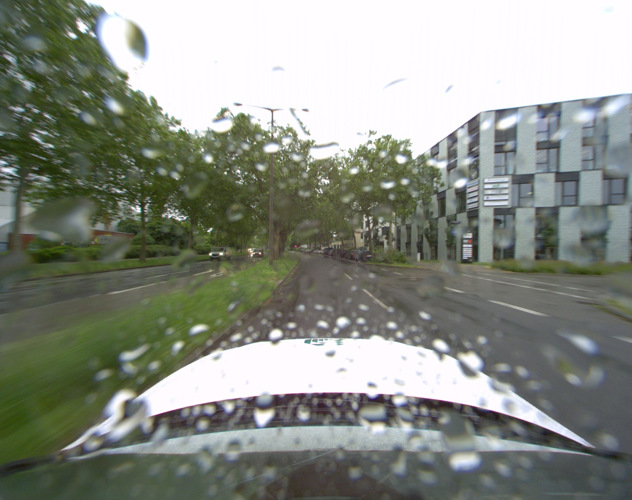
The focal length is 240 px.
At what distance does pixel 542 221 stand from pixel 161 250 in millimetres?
54424

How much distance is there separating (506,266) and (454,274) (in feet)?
22.8

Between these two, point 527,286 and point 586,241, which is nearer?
point 527,286

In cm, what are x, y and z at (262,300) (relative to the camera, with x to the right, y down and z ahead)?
(-167, 148, 682)

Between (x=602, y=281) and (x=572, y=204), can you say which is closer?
(x=602, y=281)

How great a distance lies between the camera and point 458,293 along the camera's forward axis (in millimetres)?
8245

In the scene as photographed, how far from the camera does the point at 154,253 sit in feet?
120

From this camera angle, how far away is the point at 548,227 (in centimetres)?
2384

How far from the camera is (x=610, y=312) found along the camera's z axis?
5.93 m

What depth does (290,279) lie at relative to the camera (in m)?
11.9

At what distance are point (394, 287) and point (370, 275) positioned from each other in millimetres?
4079

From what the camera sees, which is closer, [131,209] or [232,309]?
[232,309]

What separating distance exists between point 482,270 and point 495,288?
9.38 metres

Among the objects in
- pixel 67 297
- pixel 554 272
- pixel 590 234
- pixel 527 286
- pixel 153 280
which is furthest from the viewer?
pixel 590 234

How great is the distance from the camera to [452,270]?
16.7 metres

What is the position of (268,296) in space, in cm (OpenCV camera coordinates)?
(-163, 147, 737)

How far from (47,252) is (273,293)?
1064 inches

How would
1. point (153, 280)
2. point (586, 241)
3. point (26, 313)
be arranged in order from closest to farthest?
point (26, 313) < point (153, 280) < point (586, 241)

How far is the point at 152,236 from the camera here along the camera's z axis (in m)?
44.1

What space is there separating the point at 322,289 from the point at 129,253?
111 feet

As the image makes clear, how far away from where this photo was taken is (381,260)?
22.9 m

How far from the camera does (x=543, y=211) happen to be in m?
26.5

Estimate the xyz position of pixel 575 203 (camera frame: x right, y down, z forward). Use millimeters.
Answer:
(28785, -5071, 26738)
